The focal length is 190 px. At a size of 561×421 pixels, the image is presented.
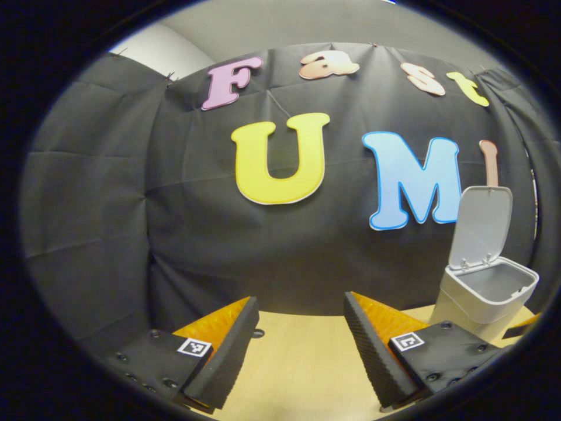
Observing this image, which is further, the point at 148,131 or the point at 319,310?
the point at 148,131

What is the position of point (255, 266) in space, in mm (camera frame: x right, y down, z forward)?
(-90, 216, 611)

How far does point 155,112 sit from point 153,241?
0.79 m

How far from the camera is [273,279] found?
0.60 m

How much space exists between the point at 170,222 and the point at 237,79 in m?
0.82

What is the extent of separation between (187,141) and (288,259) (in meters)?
0.70

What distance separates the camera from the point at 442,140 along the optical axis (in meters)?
0.44

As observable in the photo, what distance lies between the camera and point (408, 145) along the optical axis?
1.588ft

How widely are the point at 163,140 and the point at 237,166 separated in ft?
1.69

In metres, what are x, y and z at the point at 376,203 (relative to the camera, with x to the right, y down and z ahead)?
(0.289, -0.027, 0.515)

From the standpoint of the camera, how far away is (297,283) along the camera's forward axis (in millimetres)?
578

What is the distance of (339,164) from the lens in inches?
21.56

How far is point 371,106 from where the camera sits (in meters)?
0.52

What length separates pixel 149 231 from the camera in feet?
2.46

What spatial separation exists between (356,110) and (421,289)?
2.493 ft

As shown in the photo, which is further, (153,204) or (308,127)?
(153,204)

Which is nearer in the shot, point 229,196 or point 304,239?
point 304,239

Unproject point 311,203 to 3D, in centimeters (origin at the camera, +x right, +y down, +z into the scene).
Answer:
(9.6, -2.6, 56.7)

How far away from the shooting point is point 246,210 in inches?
24.35

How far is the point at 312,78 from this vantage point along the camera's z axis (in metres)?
0.59

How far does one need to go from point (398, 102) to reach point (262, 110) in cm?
53.3
